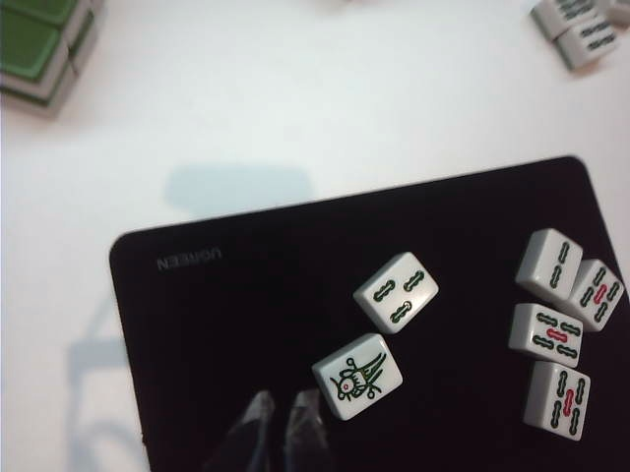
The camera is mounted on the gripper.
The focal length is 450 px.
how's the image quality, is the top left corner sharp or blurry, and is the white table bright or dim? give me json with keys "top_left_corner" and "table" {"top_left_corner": "blurry", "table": "bright"}
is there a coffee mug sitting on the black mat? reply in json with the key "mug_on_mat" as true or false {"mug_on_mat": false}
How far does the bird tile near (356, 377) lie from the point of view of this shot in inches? 10.1
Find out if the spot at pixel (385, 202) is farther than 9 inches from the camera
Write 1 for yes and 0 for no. 1
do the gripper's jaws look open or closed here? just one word closed
